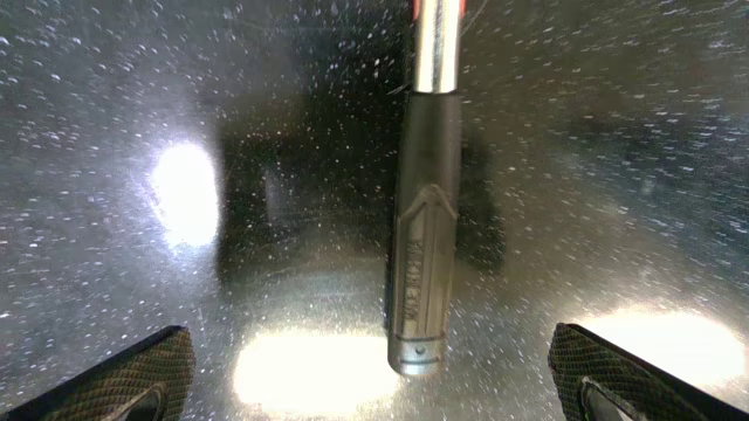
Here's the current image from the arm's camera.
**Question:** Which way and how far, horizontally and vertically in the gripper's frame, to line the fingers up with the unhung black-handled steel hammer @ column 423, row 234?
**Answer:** 1.2 cm right and 2.3 cm up

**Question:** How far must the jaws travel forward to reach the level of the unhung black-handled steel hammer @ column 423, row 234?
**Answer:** 1.0 cm

